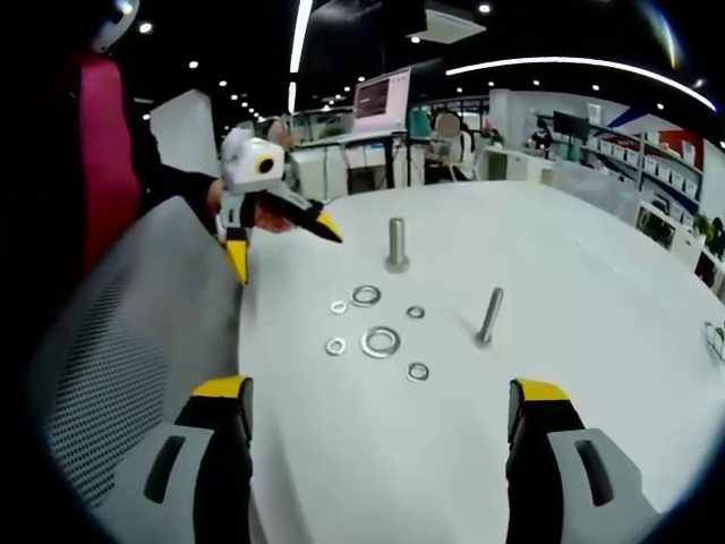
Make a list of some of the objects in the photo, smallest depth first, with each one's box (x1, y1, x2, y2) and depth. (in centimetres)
- metal washer: [407, 363, 429, 382], 18.8 cm
- silver metal bolt: [476, 288, 504, 346], 20.1 cm
- metal washer: [325, 338, 347, 356], 21.7 cm
- metal washer: [361, 326, 401, 359], 23.1 cm
- metal washer: [406, 306, 425, 320], 24.9 cm
- metal washer: [331, 300, 348, 315], 26.4 cm
- metal washer: [350, 284, 382, 307], 27.8 cm
- silver metal bolt: [385, 218, 410, 273], 30.6 cm
- computer monitor: [352, 68, 411, 134], 72.9 cm
- white desk: [292, 135, 425, 201], 204.3 cm
- white desk: [478, 146, 554, 184], 307.9 cm

